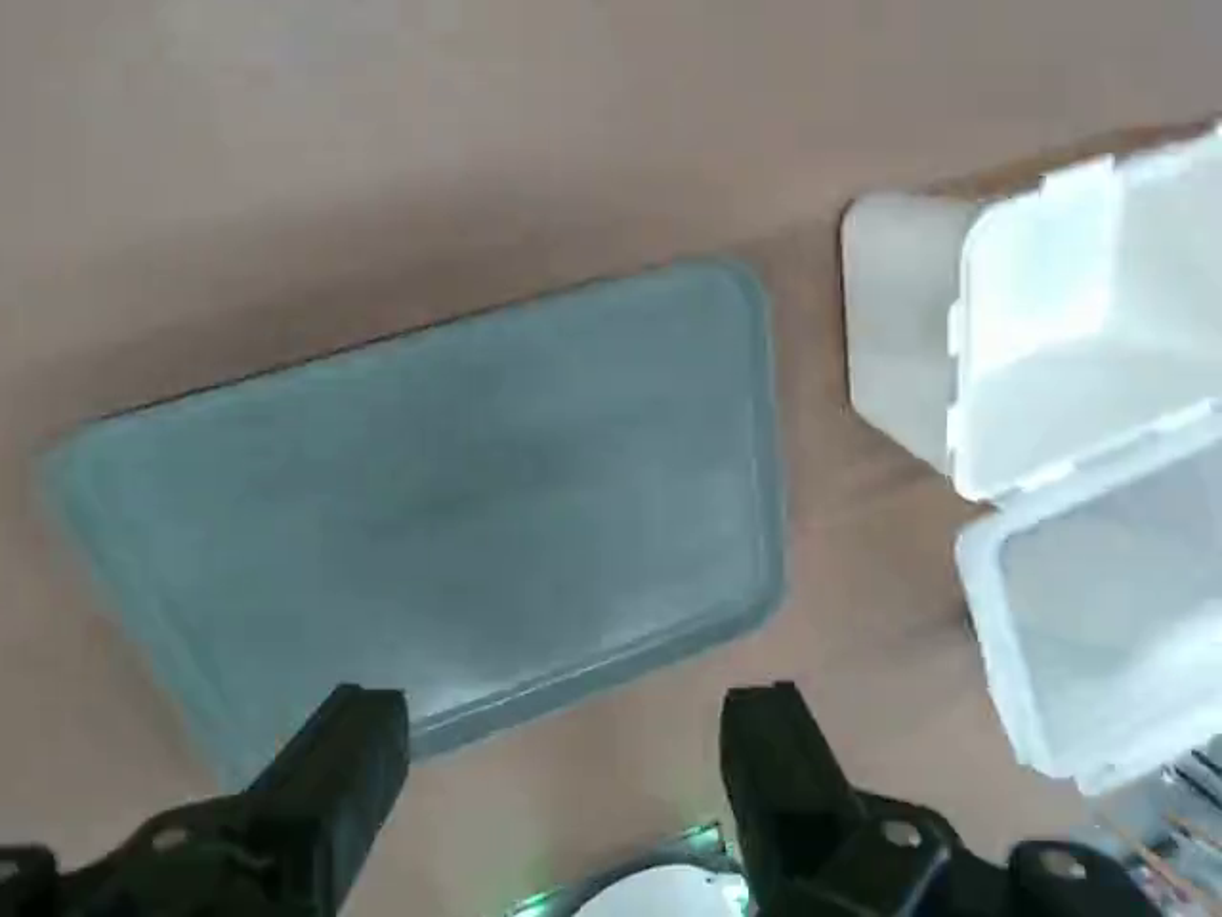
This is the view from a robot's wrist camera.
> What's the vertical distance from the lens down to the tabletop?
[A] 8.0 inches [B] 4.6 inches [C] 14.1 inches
C
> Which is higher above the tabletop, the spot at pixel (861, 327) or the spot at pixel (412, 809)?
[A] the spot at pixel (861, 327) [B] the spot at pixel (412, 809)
A
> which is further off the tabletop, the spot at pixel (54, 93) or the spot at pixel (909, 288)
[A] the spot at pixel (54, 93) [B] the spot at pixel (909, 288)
B
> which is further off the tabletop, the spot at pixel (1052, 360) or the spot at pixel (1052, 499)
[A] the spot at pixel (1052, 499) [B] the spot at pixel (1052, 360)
A
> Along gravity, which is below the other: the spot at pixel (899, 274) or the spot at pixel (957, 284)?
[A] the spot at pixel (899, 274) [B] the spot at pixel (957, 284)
A
